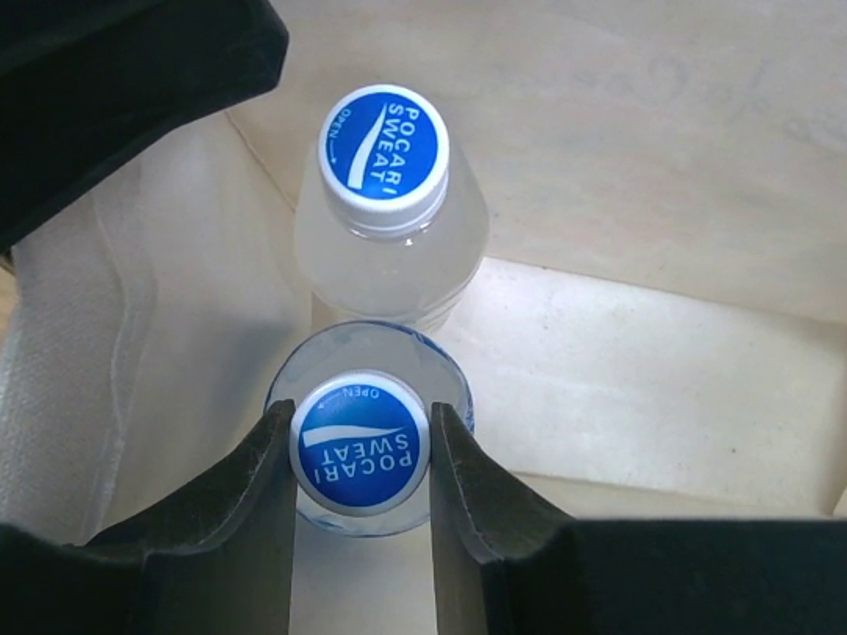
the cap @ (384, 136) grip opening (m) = 0.027
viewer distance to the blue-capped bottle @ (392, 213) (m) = 0.130
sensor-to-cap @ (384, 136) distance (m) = 0.127
